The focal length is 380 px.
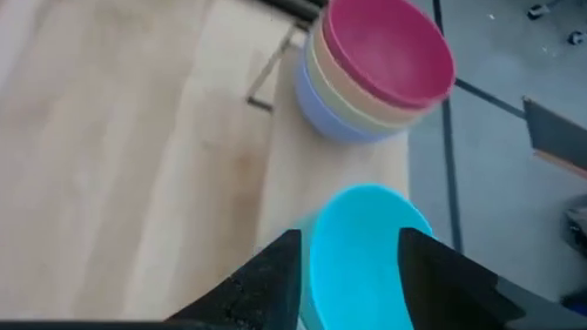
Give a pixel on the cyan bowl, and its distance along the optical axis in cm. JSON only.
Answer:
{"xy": [363, 281], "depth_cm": 37.2}

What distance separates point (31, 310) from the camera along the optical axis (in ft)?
1.317

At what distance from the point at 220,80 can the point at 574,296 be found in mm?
2314

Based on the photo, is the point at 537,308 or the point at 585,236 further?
the point at 585,236

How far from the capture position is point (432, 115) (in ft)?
7.039

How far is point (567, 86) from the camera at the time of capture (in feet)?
9.927

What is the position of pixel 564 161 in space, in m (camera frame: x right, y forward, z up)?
(1.905, 2.566, 0.026)

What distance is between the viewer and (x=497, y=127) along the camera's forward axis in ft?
7.811

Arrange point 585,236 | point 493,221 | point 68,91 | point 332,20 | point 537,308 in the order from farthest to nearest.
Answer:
point 585,236 → point 493,221 → point 68,91 → point 332,20 → point 537,308

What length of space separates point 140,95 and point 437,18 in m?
2.524

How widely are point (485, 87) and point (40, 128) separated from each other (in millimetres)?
2617

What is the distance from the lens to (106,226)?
462mm

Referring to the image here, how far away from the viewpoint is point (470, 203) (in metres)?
1.998

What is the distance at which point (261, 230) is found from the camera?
15.10 inches

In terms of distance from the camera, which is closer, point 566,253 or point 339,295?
point 339,295

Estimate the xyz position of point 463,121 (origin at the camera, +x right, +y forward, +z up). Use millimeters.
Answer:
(1023, 2248, 261)

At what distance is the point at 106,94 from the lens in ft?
1.719

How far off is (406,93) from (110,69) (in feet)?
1.315
